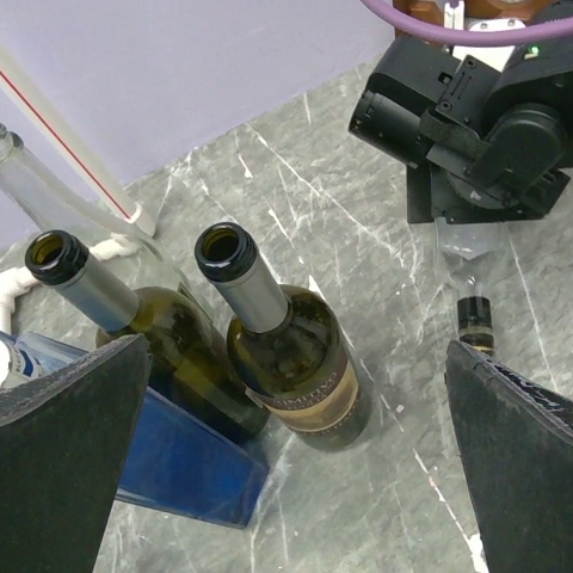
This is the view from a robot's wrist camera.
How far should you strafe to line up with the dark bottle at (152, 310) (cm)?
10.0cm to the left
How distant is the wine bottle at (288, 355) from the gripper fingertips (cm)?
16.7cm
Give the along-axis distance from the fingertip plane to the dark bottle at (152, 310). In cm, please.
11.4cm
